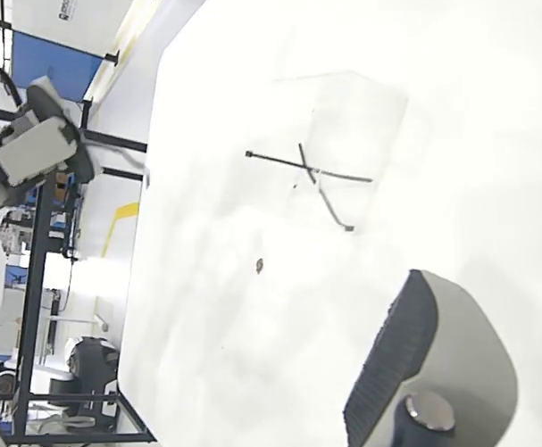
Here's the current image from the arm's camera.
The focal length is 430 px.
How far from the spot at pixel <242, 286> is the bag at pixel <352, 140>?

17.2 cm

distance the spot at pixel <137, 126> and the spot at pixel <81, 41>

104.5 cm

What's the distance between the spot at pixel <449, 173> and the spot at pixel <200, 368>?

32.2 cm

